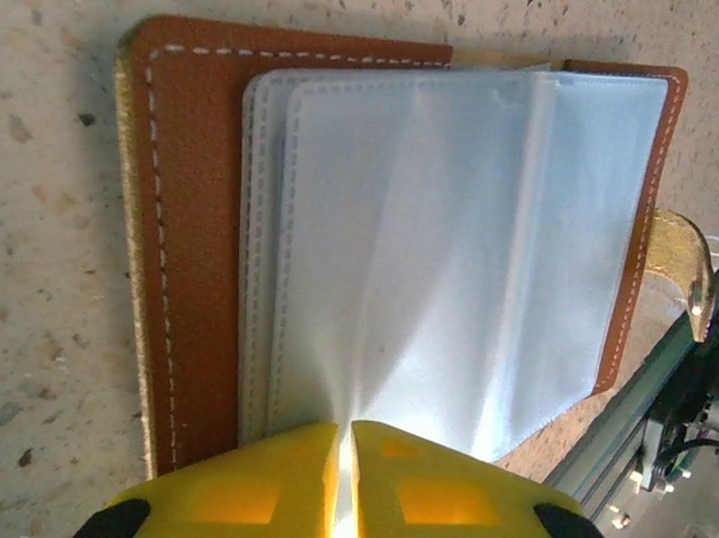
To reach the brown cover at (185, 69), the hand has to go left.
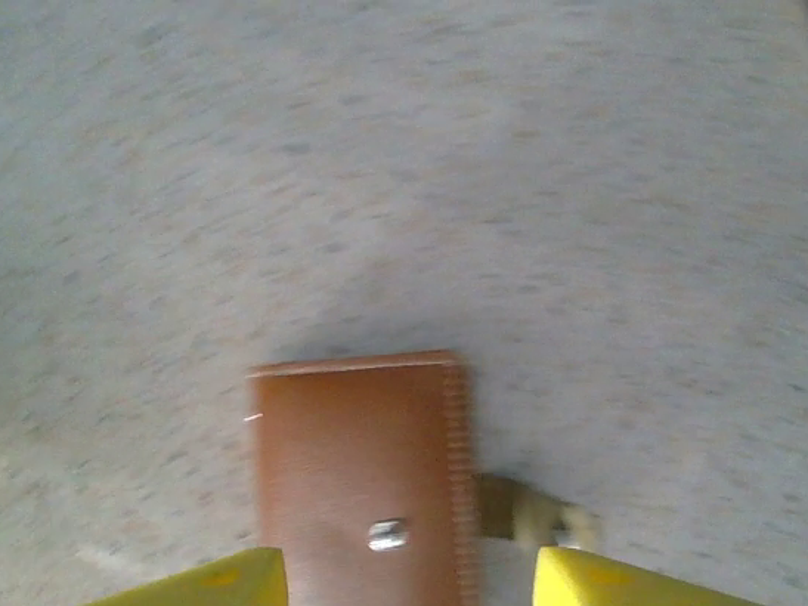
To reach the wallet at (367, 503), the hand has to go left.
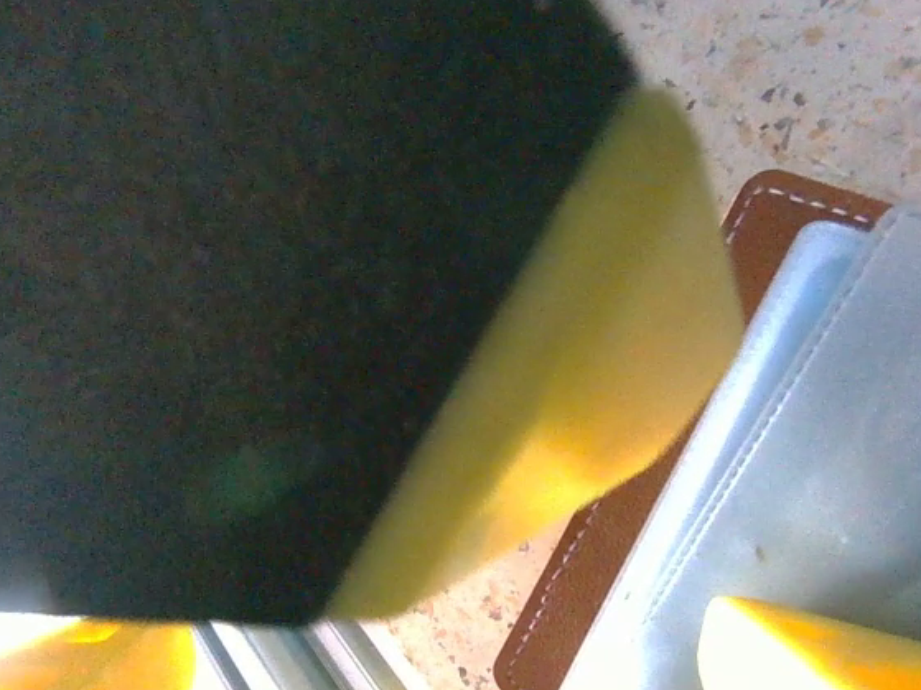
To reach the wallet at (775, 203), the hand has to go right.
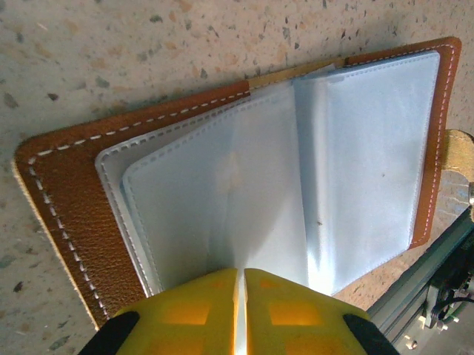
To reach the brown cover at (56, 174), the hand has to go left.
